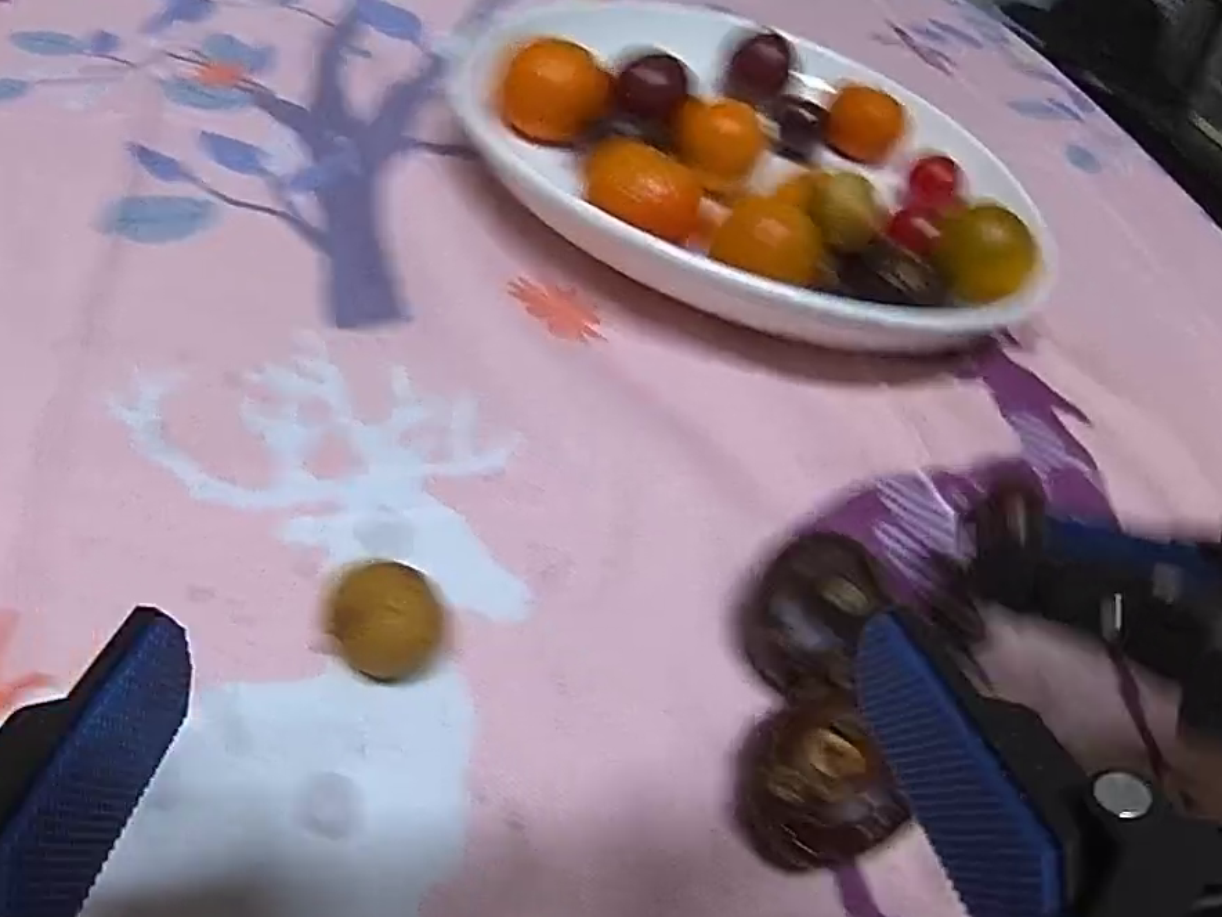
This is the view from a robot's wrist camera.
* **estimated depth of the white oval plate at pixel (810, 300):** 23.0cm
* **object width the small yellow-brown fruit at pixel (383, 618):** 2.6cm
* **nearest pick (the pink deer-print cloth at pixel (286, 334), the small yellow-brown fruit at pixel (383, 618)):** The small yellow-brown fruit
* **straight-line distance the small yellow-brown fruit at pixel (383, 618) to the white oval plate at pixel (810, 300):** 14.5cm
